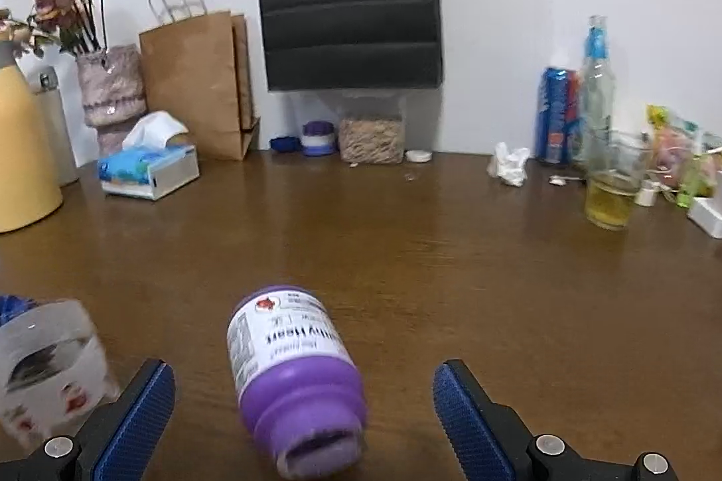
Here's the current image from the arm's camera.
How far from the camera would you say the tissue box at (139, 172) is?
Options: 29.1 centimeters | 16.0 centimeters | 53.0 centimeters
Answer: 53.0 centimeters
What's the distance from my viewpoint to the yellow kettle?
Options: 22.9 centimeters | 46.3 centimeters | 11.3 centimeters
Answer: 46.3 centimeters
Does the purple bottle have a width larger than 10 centimeters?
Options: No | Yes
Answer: No
What depth does the camera see the purple bottle at?
Options: 1.9 centimeters | 8.3 centimeters | 17.5 centimeters | 4.0 centimeters
Answer: 17.5 centimeters
